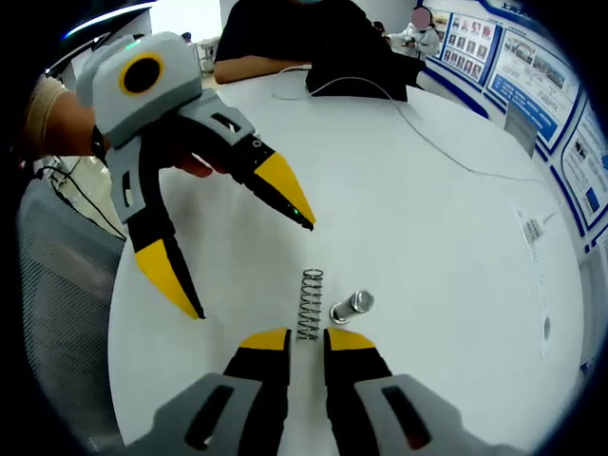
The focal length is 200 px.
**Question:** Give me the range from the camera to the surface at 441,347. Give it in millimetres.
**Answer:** 122

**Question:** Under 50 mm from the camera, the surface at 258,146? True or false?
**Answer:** False.

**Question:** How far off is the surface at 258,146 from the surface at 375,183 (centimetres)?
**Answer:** 14.0

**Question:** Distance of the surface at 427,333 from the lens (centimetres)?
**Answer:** 12.9

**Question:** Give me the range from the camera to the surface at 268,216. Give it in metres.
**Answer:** 0.179

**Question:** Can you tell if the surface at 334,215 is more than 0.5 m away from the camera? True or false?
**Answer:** False.

